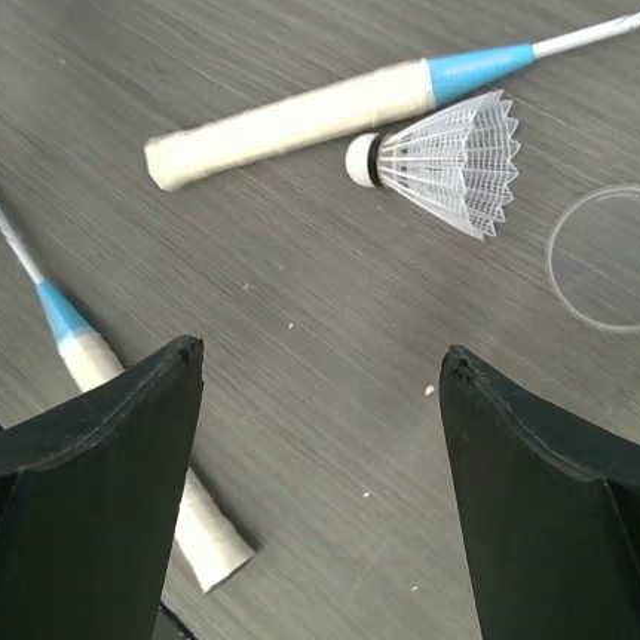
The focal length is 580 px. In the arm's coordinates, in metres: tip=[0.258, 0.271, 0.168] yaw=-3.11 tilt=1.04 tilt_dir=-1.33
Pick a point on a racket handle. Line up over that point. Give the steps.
Racket handle: at (284, 119)
Going straight down, the gripper lands at: (424, 355)
Offset right in the picture ≈ -0.064 m
Offset up in the picture ≈ 0.120 m
Picture right, in the arm's axes = (cos(yaw), sin(yaw)) = (cos(-3.11), sin(-3.11)) = (-1.000, -0.032)
Picture up, in the arm's axes = (-sin(yaw), cos(yaw)) = (0.032, -1.000)
Move = offset right × picture right + offset up × picture up = -0.064 × (-1.000, -0.032) + 0.120 × (0.032, -1.000) = (0.068, -0.118) m
Target = tip + move = (0.258, 0.271) + (0.068, -0.118) = (0.326, 0.153) m
Distance to move = √(0.068² + (-0.118)²) = 0.136 m
Lined up before the move (within 0.02 m)? 0.136 ≥ 0.02, so no
